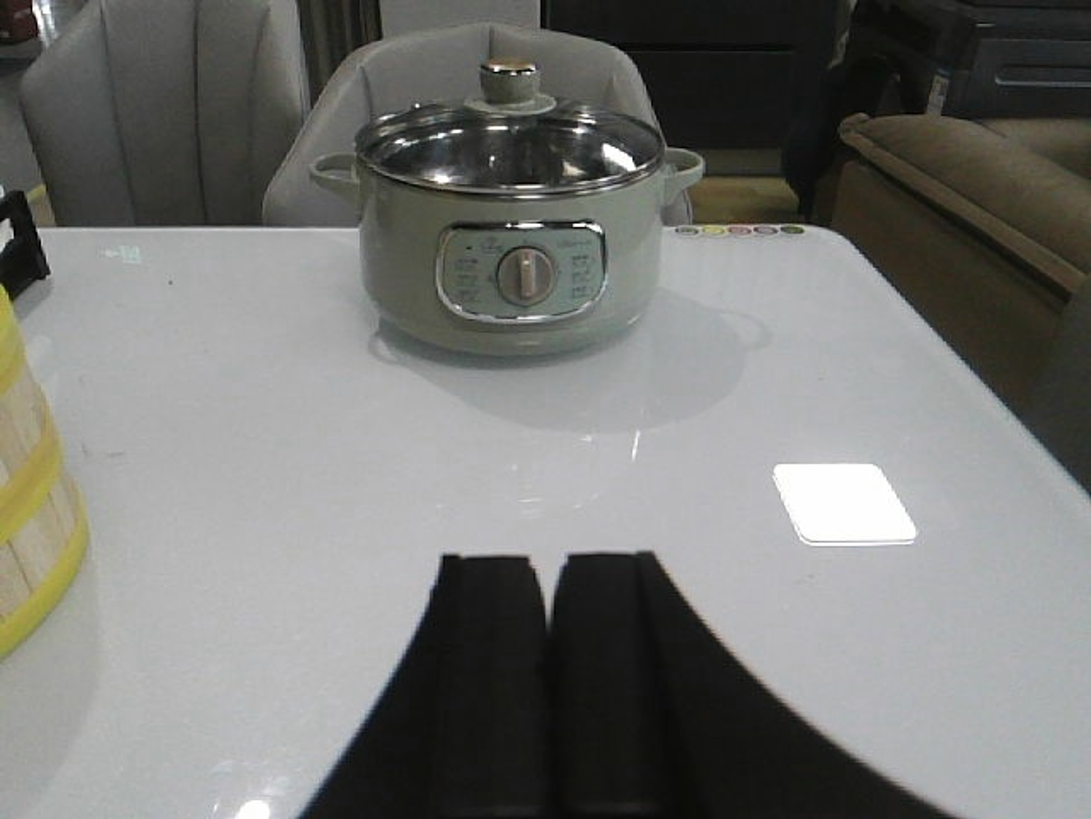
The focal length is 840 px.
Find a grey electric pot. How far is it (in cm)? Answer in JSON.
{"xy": [508, 205], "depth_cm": 56.3}
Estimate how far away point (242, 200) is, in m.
1.465
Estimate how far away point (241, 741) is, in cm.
36.8
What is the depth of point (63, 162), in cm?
141.4
